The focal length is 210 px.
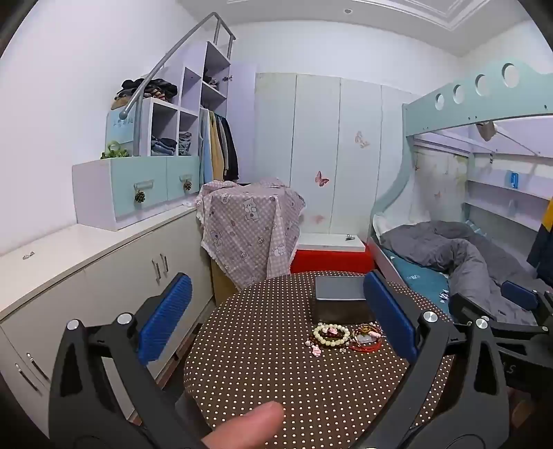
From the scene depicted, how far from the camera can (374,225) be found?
5.664 feet

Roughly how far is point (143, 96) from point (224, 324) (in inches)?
40.98

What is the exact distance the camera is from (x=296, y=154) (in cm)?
179.6

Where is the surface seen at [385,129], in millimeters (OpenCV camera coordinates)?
(970, -757, 1635)

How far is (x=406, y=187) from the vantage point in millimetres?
1715

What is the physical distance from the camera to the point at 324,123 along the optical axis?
67.00 inches

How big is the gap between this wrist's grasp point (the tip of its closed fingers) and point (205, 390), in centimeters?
26.6

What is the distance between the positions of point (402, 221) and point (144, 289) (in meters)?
2.020

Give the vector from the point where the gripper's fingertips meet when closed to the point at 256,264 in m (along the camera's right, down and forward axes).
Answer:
(-0.121, 0.261, 1.092)

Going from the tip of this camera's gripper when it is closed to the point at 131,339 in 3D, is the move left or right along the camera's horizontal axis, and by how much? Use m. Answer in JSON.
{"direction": "left", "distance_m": 0.055}

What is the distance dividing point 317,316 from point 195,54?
1.678 meters

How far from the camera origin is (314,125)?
5.636 ft

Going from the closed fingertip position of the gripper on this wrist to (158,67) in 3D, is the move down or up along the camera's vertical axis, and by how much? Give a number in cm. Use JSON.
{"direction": "up", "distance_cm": 77.5}

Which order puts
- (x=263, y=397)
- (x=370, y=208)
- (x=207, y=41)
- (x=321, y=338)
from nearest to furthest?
(x=263, y=397) → (x=321, y=338) → (x=207, y=41) → (x=370, y=208)

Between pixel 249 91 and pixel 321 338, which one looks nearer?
pixel 321 338

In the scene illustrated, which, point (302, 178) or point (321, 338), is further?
point (302, 178)

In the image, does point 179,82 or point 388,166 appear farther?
point 388,166

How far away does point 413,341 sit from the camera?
56 millimetres

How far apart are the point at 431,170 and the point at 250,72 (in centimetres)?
191.3

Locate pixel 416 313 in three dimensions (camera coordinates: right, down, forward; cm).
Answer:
(5.7, 4.1, 6.7)

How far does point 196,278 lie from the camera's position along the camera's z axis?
116.6cm

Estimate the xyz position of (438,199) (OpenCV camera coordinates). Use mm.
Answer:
(1597, -142, 1681)

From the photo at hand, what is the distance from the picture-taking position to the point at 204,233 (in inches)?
47.78

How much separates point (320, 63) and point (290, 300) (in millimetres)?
1951

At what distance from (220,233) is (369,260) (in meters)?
1.149

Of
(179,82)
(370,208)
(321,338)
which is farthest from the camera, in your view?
(370,208)

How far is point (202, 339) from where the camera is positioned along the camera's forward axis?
332 millimetres
